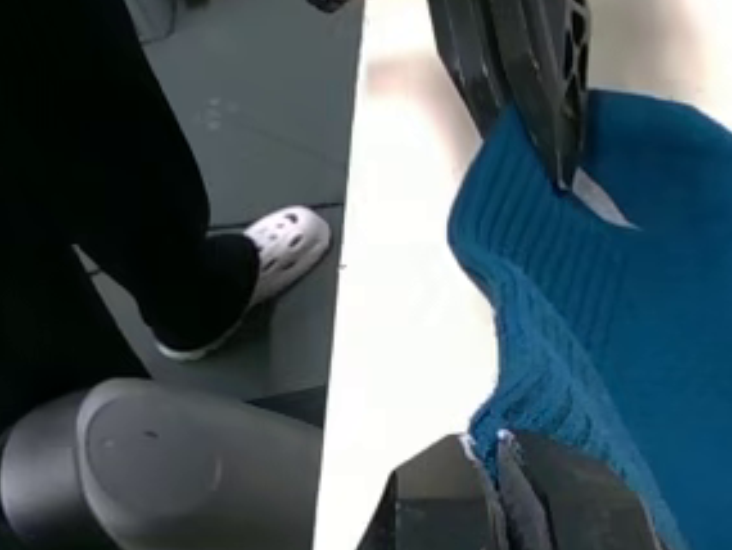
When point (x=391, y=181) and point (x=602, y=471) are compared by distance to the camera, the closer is point (x=602, y=471).
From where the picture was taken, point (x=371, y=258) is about 25 centimetres away.
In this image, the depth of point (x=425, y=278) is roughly 24 centimetres.
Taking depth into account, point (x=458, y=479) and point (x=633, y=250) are 15 centimetres apart.
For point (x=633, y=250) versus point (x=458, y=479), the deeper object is point (x=633, y=250).
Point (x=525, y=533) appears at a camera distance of 7 centimetres.
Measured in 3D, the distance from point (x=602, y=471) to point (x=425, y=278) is 16 centimetres.
